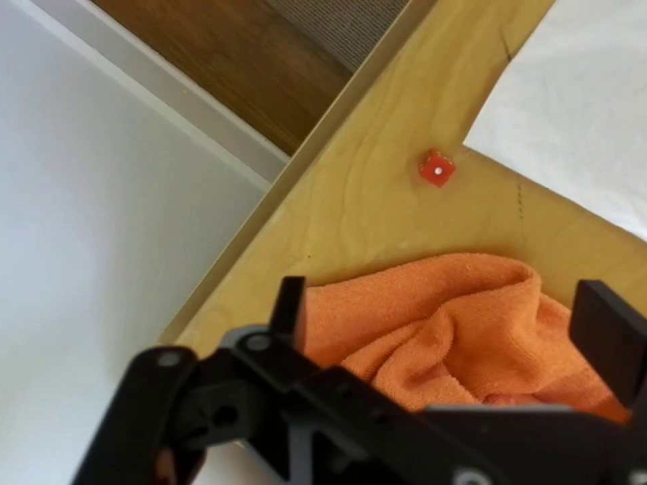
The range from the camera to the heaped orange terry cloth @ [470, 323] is 286 mm.
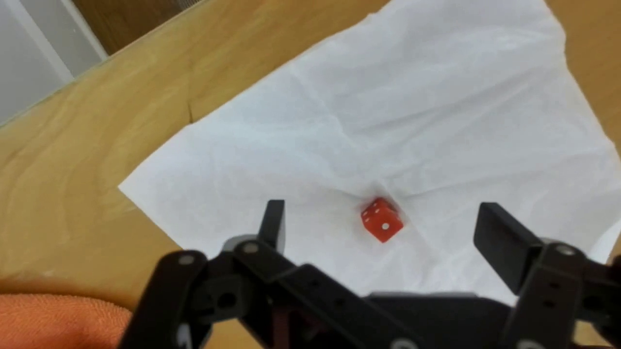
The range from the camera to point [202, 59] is 167 mm.
